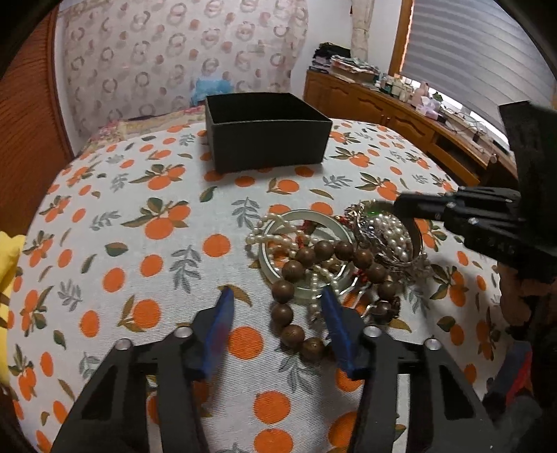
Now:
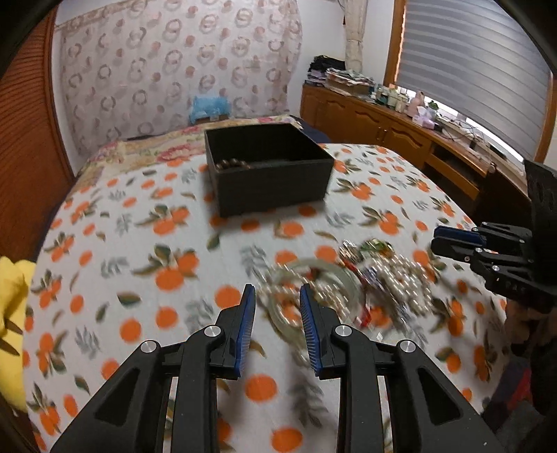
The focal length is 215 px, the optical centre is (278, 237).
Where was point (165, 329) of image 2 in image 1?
[149, 276]
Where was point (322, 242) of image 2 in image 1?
[318, 198]
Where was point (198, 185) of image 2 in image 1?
[195, 147]
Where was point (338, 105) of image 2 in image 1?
[342, 91]
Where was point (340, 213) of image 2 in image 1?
[338, 176]
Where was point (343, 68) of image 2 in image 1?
[348, 56]
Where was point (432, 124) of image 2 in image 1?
[436, 114]
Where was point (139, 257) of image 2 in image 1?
[131, 210]
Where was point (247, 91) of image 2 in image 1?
[250, 75]
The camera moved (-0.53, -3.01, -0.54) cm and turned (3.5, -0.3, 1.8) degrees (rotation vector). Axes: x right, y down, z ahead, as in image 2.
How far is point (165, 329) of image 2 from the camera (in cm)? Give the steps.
In image 1: (149, 276)
Lens distortion: too large to triangulate
Depth: about 13.5 cm
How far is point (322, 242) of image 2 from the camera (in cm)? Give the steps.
In image 1: (318, 198)
Lens distortion: small
With the camera's turn undone = (318, 198) rotated by (-3.5, 0.3, -1.8) degrees = (318, 210)
Parallax in y = 210 - 242 = -32 px
Pixels from centre = 210 - 237 = -27 px
Depth = (focal length * move down - pixels from centre * move ahead) / parallax = (215 * (-3.01) - (-27) * (-0.54)) / (-32) = (-647.15 - 14.58) / (-32) = -661.73 / (-32) = 20.7 cm
